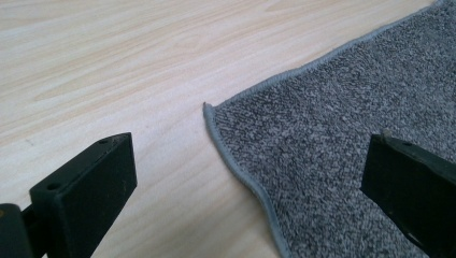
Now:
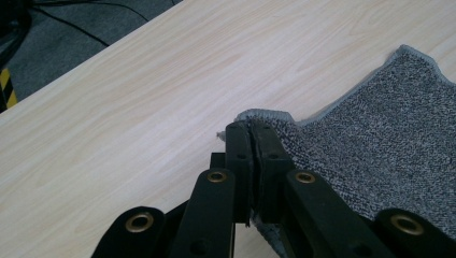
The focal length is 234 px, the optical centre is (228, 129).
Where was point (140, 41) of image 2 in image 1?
out of view
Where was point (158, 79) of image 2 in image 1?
out of view
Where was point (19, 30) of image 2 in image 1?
out of view
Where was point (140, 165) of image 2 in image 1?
[0, 86]
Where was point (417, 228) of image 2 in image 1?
on the gripper
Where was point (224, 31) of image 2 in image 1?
out of view
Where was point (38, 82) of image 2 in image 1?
out of view
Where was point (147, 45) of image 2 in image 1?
out of view
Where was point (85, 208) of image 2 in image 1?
out of view
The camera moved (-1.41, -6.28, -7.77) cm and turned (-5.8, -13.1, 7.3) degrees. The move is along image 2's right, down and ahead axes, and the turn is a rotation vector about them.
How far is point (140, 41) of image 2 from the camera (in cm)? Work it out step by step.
In image 1: out of view, so can't triangulate
Estimated depth ≈ 29.3 cm
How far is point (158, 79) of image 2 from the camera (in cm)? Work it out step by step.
In image 1: out of view, so can't triangulate
Estimated depth ≈ 27.3 cm
